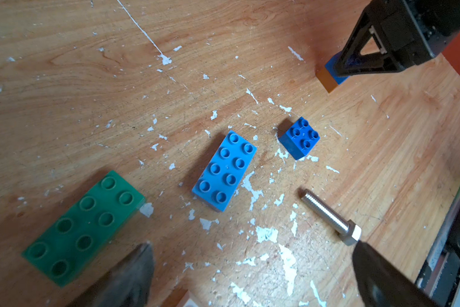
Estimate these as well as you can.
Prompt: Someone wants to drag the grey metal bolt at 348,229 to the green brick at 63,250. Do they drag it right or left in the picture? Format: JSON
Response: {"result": "left"}

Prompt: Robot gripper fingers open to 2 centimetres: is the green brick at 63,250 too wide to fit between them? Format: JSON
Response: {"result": true}

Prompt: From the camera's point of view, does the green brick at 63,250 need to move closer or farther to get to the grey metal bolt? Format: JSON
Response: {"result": "farther"}

